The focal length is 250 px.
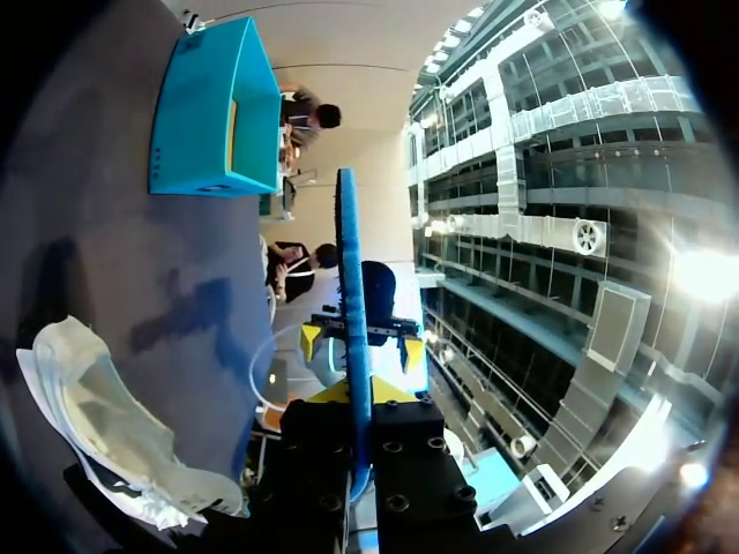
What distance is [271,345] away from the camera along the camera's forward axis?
3.249ft

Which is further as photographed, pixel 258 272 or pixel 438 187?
pixel 438 187

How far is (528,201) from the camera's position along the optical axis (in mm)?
3462

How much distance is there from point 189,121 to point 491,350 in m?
6.103

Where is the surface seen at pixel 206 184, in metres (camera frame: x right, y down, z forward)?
(-0.241, -0.149, 0.287)

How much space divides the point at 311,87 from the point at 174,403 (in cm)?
242.7

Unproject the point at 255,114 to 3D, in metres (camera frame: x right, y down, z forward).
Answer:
(-0.307, -0.465, 0.506)

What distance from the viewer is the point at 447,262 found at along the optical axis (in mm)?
6175

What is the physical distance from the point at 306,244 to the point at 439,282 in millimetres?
4702

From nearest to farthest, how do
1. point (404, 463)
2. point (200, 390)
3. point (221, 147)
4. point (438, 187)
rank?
point (404, 463) < point (221, 147) < point (200, 390) < point (438, 187)

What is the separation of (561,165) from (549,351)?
3247 millimetres

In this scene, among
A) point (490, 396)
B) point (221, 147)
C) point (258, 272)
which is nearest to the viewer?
point (221, 147)

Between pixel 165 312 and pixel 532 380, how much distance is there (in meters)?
5.402

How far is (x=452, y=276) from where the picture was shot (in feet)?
20.672

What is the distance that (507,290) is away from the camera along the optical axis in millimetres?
4784

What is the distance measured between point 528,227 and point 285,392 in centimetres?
401.1

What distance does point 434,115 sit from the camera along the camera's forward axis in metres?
5.020

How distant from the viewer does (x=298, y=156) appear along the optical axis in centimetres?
164.6

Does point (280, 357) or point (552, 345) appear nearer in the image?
point (280, 357)

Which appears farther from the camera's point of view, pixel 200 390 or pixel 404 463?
pixel 200 390

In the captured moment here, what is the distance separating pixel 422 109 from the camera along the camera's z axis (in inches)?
207.52

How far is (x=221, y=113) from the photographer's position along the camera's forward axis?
22.0cm

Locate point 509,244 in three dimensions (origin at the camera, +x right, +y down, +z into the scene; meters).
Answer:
(2.966, -0.812, 4.420)
